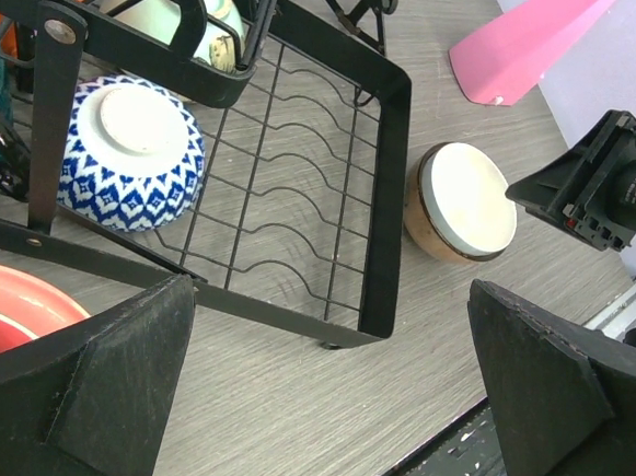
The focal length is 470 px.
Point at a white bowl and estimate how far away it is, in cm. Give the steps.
Position in the image: (469, 206)
Endpoints: (449, 145), (486, 255)
Span in the image = sqrt((486 - 449)^2 + (255 - 145)^2) = 116 px
Actual span ≈ 11.6 cm
Depth = focal length * actual span / span in the image = 470 * 11.6 / 116 = 47.0 cm
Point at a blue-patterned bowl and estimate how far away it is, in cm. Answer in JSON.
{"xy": [134, 151], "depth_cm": 29.8}
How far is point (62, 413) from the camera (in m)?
0.078
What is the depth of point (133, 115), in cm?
30.3
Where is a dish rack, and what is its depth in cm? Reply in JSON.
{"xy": [285, 241], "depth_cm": 41.7}
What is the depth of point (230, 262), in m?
0.379
